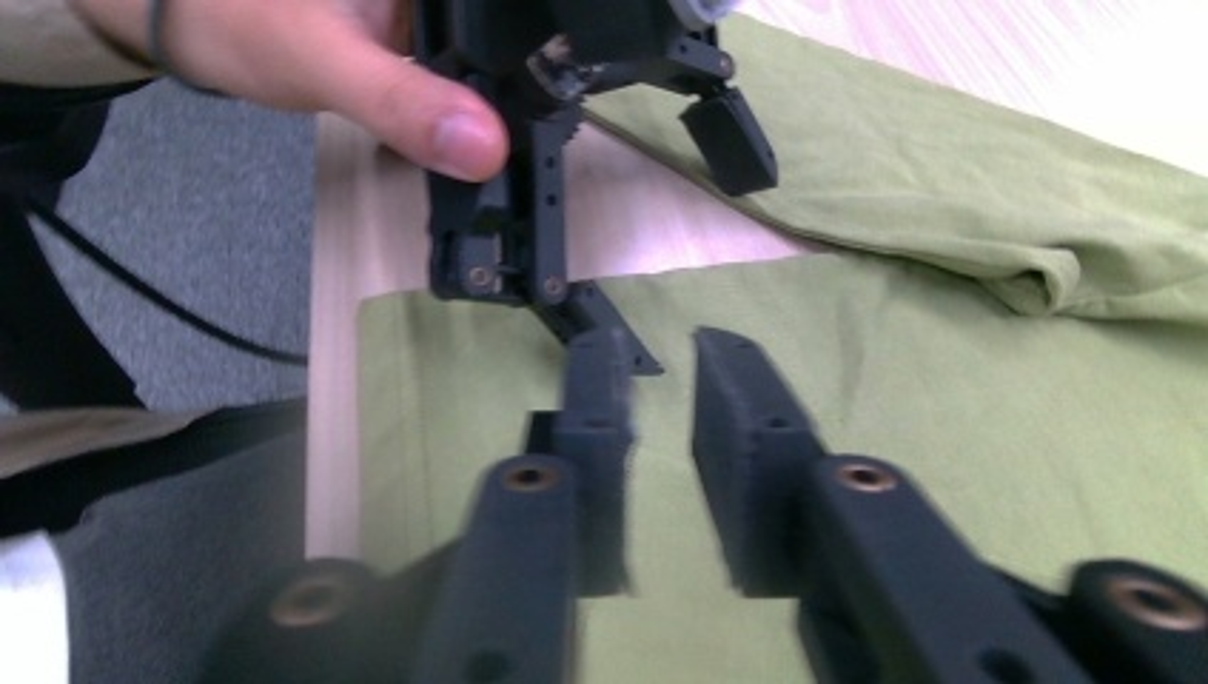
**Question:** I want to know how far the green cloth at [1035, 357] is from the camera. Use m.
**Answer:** 0.220 metres.

